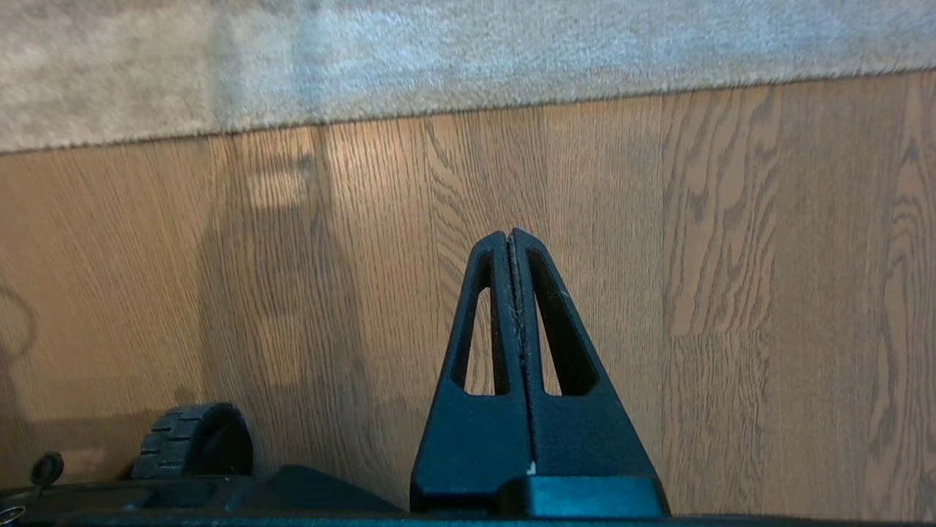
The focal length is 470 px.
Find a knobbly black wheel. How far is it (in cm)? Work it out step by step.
Pixel: (196, 441)
Opposite edges: (142, 442), (250, 438)
Size in pixels = sqrt((250 - 142)^2 + (442 - 438)^2) = 108 px
Real size: about 11.5 cm
Depth = focal length * real size / size in pixels = 470 * 11.5 / 108 = 50.0 cm
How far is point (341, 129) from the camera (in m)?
0.505
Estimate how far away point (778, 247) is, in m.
0.519
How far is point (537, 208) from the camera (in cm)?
51.6
